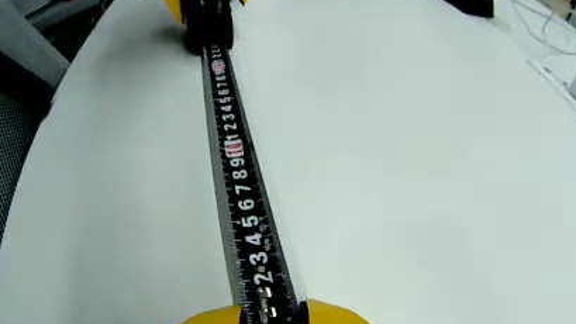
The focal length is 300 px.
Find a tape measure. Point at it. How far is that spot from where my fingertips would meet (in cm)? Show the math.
Where the fingertips would meet: pixel (282, 295), depth ≈ 12.5 cm
Tape measure: pixel (268, 302), depth ≈ 11.8 cm
Ahead = object depth - fingertip depth = 11.8 - 12.5 = -0.7 cm
Right of the fingertips ≈ -0.6 cm
Down from the fingertips ≈ 0.0 cm
Straight-line distance = √(ahead² + right² + down²) = √((-0.7)² + (-0.6)² + 0.0²) = 0.9 cm
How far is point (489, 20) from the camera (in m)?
0.333
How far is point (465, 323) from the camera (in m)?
0.109
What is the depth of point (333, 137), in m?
0.194
